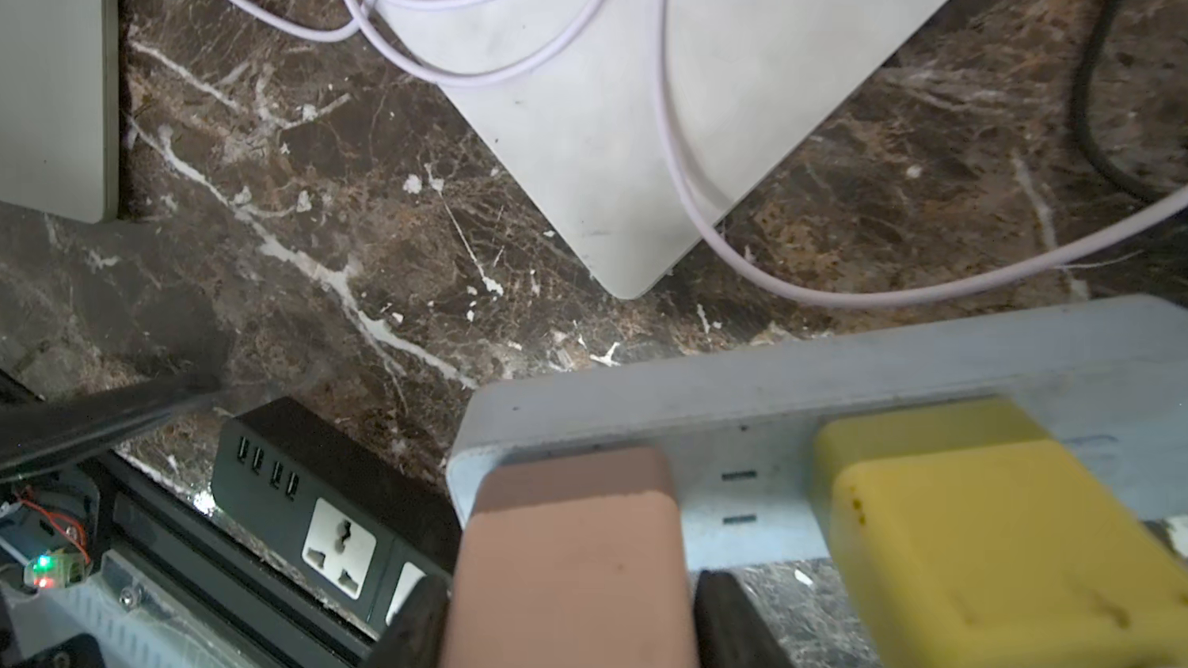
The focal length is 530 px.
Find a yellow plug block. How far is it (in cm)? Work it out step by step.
Location: (1019, 594)
Edge pixels: (869, 631), (1121, 505)
Span in the image = √((1121 - 869)² + (631 - 505)²) = 282 px
Physical span ≈ 4.3 cm
Depth = focal length · physical span / span in the image = 530 · 4.3 / 282 = 8.1 cm
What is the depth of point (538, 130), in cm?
20.0
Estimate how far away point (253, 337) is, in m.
0.281
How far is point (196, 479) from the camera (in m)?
0.311
